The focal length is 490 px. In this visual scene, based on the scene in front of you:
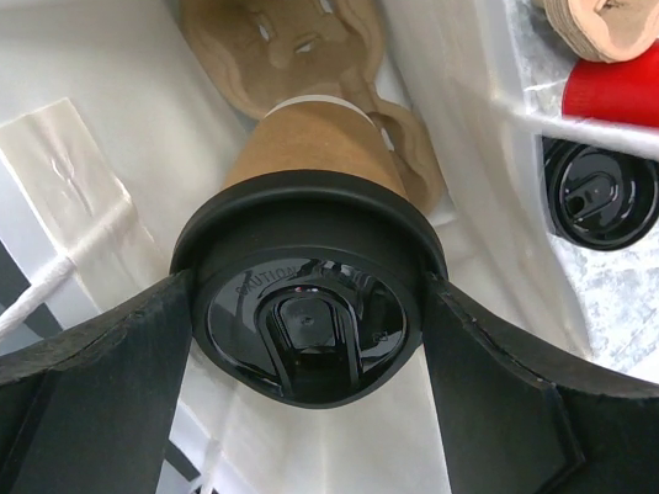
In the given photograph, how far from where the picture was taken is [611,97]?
40.2cm

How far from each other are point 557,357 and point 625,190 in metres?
0.353

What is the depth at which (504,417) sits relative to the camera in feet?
0.269

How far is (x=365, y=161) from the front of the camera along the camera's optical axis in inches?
6.26

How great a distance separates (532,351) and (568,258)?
1.592 feet

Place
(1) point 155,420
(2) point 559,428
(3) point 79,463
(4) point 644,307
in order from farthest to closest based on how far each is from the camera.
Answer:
(4) point 644,307
(1) point 155,420
(3) point 79,463
(2) point 559,428

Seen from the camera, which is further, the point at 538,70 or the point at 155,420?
the point at 538,70

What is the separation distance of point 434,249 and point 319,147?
0.050 metres

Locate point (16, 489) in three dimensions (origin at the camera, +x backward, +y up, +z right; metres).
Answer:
(-0.069, -0.034, -0.044)

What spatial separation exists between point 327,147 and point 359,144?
1.6cm

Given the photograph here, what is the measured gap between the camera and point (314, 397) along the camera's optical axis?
0.552ft

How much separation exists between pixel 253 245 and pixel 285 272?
0.013 m

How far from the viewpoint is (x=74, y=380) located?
7.9cm

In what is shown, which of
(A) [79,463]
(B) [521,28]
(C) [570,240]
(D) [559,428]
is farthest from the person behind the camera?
(B) [521,28]

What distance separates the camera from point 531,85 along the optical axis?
430 mm

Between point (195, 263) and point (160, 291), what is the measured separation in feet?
0.080

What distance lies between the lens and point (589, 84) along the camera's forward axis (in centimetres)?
42.2

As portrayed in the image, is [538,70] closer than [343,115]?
No

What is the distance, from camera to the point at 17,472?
6.7 cm

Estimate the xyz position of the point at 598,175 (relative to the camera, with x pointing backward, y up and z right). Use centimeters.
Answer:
(-37.2, 5.5, 20.7)

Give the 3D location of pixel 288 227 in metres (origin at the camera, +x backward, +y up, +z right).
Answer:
(-0.132, 0.005, -0.011)

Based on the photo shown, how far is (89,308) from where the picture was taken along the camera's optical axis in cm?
11.0

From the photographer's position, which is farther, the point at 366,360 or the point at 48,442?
the point at 366,360
